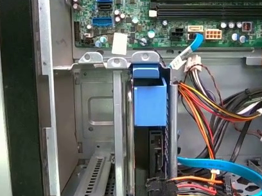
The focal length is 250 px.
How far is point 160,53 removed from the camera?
311mm

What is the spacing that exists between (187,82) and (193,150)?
92mm

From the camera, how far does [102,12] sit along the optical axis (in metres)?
0.298

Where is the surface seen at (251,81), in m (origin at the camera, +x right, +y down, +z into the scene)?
(0.155, -0.022, 0.318)

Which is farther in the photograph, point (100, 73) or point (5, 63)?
point (100, 73)

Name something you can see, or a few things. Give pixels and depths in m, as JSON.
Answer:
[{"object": "drive cage", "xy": [96, 105], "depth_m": 0.329}, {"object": "disk", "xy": [149, 145], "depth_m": 0.177}]

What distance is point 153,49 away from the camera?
0.304 meters

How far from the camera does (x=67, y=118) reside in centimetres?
28.8

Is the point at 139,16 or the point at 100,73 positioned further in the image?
the point at 100,73

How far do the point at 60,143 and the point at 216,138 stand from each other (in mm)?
160

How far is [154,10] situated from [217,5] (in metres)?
0.076

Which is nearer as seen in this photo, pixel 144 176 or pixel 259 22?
pixel 144 176

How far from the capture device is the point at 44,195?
0.525 feet

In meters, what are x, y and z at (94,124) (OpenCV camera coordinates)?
(-0.047, 0.034, 0.332)

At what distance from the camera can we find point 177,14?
292 millimetres

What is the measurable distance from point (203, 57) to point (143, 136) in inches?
6.98

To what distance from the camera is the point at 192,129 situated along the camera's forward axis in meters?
0.329

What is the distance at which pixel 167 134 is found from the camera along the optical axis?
0.584ft
